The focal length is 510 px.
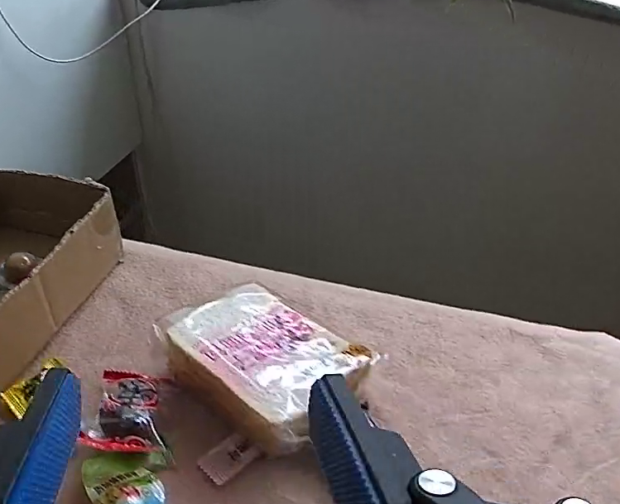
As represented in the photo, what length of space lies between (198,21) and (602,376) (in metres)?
0.711

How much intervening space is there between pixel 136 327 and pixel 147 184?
65.0cm

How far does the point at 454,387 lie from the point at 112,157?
2.284 ft

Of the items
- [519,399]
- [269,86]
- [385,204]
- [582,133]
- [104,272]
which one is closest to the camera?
[519,399]

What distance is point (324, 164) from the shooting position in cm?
81.7

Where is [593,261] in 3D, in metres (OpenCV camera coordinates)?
(0.495, 0.016, 0.781)

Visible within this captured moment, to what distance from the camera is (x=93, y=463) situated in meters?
0.242

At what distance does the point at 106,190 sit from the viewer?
0.372 meters

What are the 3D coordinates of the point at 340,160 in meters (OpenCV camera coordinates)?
(0.051, -0.143, 0.806)

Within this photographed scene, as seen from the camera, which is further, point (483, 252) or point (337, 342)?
point (483, 252)

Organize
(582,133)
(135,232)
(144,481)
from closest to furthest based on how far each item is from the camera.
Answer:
(144,481), (582,133), (135,232)

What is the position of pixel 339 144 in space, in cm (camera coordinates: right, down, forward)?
(5.0, -16.7, 78.9)

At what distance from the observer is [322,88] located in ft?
2.437

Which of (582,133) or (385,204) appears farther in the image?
(385,204)

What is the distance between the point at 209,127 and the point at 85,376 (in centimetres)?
60.1

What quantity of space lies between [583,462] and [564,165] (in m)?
0.550

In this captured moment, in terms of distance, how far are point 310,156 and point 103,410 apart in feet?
2.044

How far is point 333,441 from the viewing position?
0.335 ft

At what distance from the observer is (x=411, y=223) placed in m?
0.834

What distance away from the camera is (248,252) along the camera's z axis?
3.175ft

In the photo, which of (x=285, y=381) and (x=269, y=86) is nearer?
(x=285, y=381)

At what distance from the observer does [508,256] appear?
2.692 ft

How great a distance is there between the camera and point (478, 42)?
2.103 ft
